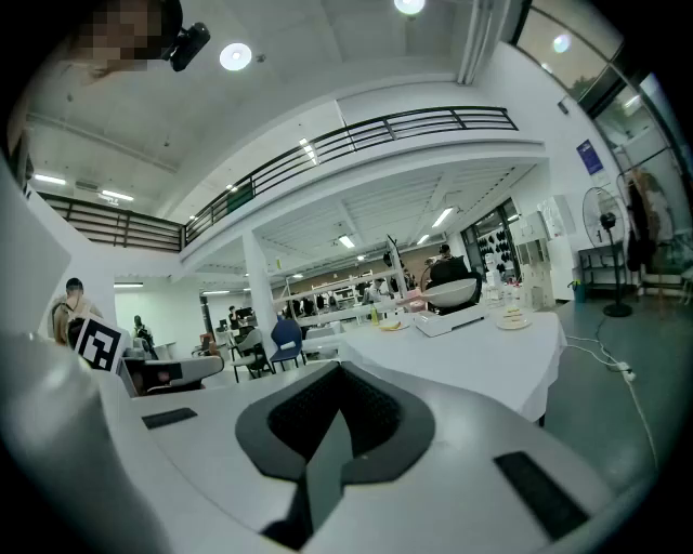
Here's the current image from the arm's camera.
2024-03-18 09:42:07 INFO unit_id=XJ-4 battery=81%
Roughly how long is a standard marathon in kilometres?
About 42.2 km
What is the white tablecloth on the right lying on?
The white tablecloth is lying on a table.
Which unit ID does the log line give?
XJ-4
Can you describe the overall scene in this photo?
A wide fisheye view shows a large indoor workspace with white walls, a railed upper level and bright ceiling lights. A table with a white cloth stands in front of the gripper, with chairs and people at work further back. A standing fan and a rack of hanging clothes are on the right.
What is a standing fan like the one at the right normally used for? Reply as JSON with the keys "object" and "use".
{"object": "standing fan", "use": "moving air to cool people or a room"}
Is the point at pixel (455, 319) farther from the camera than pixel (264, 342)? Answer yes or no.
No.
